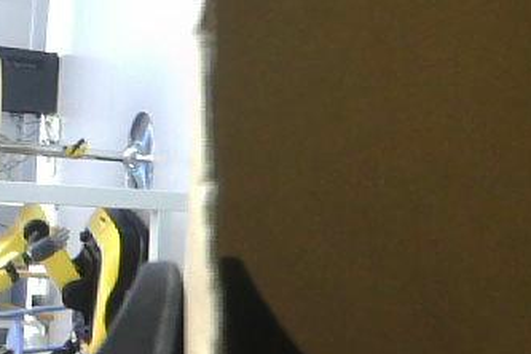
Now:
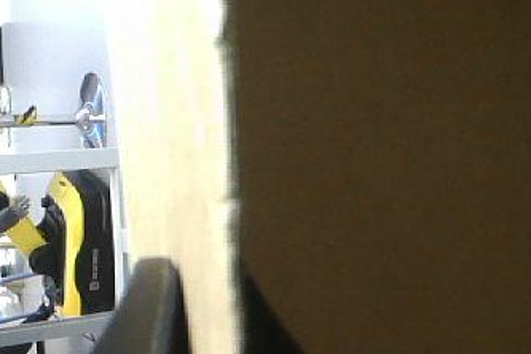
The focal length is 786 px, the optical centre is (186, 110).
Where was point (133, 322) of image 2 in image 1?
on the gripper
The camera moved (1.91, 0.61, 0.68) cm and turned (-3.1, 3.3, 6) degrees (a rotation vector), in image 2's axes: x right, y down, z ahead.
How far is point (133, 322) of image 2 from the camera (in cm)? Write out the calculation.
In image 1: it moves with the camera, so can't triangulate
Estimated depth ≈ 9.5 cm
